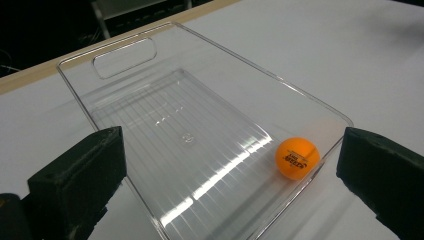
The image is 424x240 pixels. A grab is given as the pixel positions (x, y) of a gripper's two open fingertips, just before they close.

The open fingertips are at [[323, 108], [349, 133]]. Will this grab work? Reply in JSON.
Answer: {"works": false, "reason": "slips"}

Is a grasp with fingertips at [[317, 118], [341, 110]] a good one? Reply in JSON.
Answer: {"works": true}

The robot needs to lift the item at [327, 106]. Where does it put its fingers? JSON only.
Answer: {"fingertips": [[313, 119], [345, 109]]}

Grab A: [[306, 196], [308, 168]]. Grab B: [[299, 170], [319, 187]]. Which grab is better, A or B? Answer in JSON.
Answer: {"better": "B", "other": "finger_hits_object"}

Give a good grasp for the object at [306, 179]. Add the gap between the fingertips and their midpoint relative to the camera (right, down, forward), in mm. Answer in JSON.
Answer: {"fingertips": [[294, 171], [321, 193]], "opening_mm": 28, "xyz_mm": [86, 56, 195]}

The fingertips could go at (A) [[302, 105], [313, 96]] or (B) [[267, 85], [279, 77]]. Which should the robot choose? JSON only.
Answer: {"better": "B", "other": "off_balance"}

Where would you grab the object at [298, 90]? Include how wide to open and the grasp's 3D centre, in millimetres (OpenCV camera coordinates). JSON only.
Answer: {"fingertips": [[263, 86], [278, 72]], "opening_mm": 43, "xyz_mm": [90, -62, 329]}

